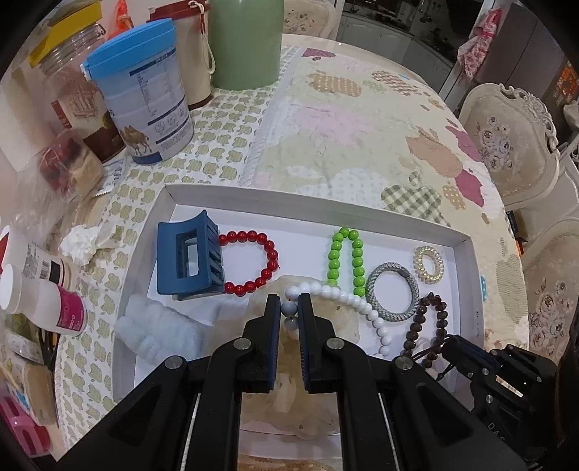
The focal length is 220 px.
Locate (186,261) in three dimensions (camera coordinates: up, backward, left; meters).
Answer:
(-0.016, -0.179, 0.090)

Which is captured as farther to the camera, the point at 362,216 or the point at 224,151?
the point at 224,151

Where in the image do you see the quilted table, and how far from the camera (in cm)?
(362,120), 30.2 cm

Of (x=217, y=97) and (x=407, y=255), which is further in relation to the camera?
(x=217, y=97)

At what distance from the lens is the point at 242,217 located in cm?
21.1

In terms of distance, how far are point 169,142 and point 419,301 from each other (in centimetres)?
33.0

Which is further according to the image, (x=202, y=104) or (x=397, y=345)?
(x=202, y=104)

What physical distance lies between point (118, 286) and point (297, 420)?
0.201 meters

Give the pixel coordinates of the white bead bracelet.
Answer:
[347, 300]

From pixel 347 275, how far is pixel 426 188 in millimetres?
180

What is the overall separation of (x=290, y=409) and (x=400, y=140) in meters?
0.369

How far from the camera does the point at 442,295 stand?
0.644 ft

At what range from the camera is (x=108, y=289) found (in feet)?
0.546

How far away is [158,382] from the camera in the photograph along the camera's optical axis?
0.177 feet

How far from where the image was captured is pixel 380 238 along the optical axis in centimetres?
21.5

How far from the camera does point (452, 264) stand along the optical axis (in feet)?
0.701

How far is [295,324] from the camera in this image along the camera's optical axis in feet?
0.409

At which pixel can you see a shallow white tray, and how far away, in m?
(466,275), 0.193 m

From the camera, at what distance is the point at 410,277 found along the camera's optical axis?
0.651 feet

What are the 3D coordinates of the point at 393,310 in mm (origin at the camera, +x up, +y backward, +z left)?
(-63, -187, -97)
